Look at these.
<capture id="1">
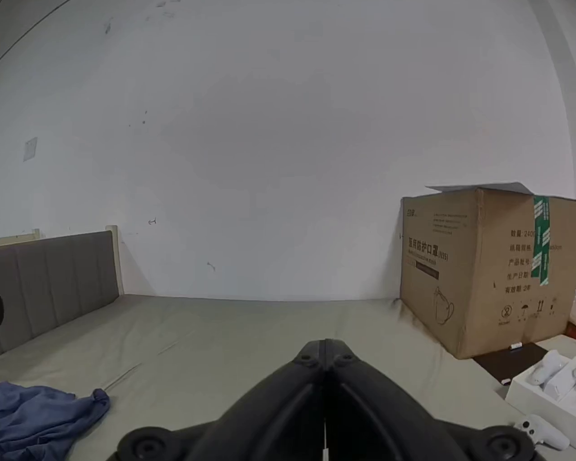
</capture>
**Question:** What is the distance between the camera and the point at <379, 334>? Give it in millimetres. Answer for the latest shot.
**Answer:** About 786 millimeters

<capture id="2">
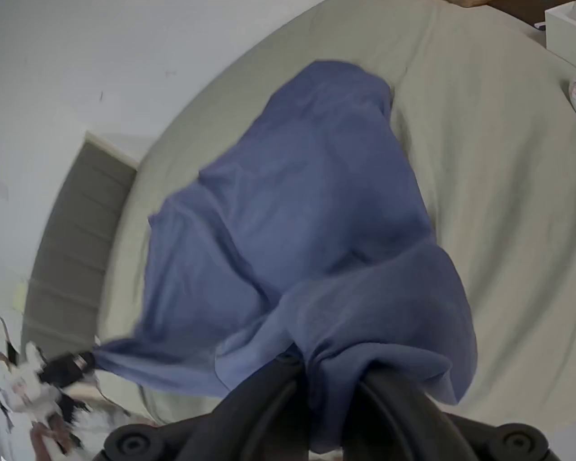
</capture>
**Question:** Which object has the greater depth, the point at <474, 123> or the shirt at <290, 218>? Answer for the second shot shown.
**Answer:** The shirt at <290, 218>

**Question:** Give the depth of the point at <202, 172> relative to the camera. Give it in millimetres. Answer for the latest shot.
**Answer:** About 502 millimeters

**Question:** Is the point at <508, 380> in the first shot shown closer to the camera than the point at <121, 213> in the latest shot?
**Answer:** Yes

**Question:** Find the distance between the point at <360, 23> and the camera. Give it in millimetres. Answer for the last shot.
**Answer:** About 449 millimeters

